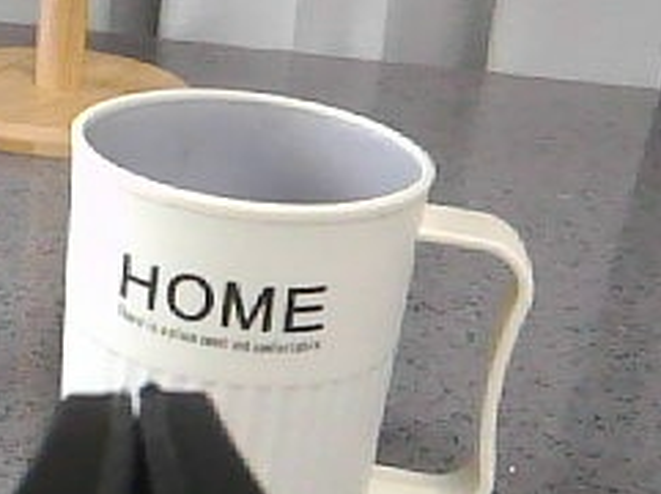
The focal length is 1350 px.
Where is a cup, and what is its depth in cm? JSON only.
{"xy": [245, 229], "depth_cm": 27.4}
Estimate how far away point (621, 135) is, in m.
0.662
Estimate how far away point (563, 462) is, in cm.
37.6
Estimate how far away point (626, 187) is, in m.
0.591
